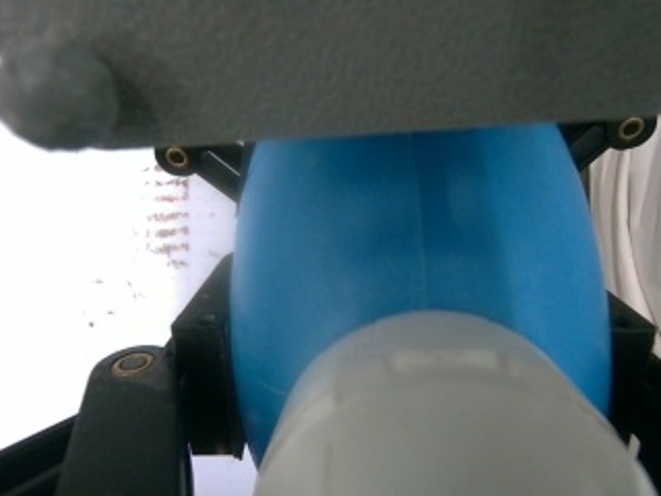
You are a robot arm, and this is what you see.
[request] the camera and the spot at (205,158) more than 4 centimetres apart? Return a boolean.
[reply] True
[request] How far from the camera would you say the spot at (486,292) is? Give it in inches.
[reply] It's 2.4 inches away.
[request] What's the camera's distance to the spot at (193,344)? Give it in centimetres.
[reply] It's roughly 7.6 centimetres from the lens.
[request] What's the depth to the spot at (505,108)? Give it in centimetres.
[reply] Close to 4.0 centimetres.
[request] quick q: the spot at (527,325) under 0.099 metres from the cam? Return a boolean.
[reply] True
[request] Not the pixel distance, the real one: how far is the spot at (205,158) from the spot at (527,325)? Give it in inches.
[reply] 3.1 inches or so.
